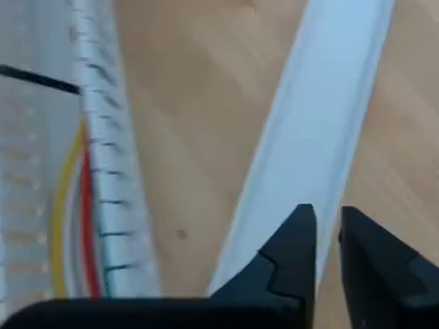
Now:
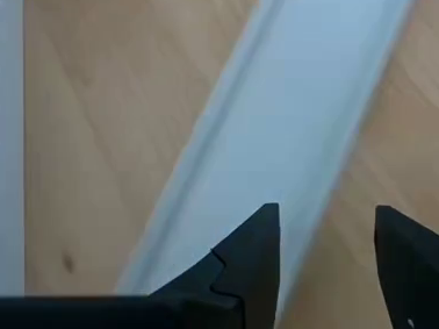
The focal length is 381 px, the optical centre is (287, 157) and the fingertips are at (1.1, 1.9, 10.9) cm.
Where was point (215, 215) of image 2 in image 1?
[276, 200]
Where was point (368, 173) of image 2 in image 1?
[371, 156]
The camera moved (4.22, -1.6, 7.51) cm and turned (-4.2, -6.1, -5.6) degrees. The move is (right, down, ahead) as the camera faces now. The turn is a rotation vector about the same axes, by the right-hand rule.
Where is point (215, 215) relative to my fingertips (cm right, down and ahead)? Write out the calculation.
Same point in image 1: (276, 200)
Lens distortion: small
Corrected for the turn = (276, 200) rotated by (4.2, 6.1, 5.6) degrees = (314, 173)
Parallax in x = 314 - 215 = 99 px
Pixels from centre = 314 - 287 = 27 px
Depth = (focal length * move right - pixels from centre * move ahead) / parallax = (381 * 4.22 - 27 * 7.51) / 99 = (1607.82 - 202.77) / 99 = 1405.05 / 99 = 14.2 cm
Right of the camera = (x - centre x) * depth / focal length = (215 - 287) * 14.2 / 381 = -2.7 cm
Down from the camera = (y - centre y) * depth / focal length = (215 - 157) * 14.2 / 381 = 2.2 cm
Offset = (right, down, depth) - fingertips = (-2.7, 2.2, 14.2) - (1.1, 1.9, 10.9) = (-3.8, 0.3, 3.3) cm
Is that point where the fingertips would close? no
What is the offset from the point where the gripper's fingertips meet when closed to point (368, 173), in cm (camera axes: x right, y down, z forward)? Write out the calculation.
Same point in image 1: (371, 156)
Lens distortion: small
Corrected for the turn = (371, 156) rotated by (4.2, 6.1, 5.6) degrees = (416, 138)
Parallax in x = 416 - 368 = 48 px
Pixels from centre = 416 - 287 = 129 px
Depth = (focal length * move right - pixels from centre * move ahead) / parallax = (381 * 4.22 - 129 * 7.51) / 48 = (1607.82 - 968.79) / 48 = 639.03 / 48 = 13.3 cm
Right of the camera = (x - centre x) * depth / focal length = (368 - 287) * 13.3 / 381 = 2.8 cm
Down from the camera = (y - centre y) * depth / focal length = (173 - 157) * 13.3 / 381 = 0.6 cm
Offset = (right, down, depth) - fingertips = (2.8, 0.6, 13.3) - (1.1, 1.9, 10.9) = (1.7, -1.3, 2.4) cm
Is that point where the fingertips would close? no
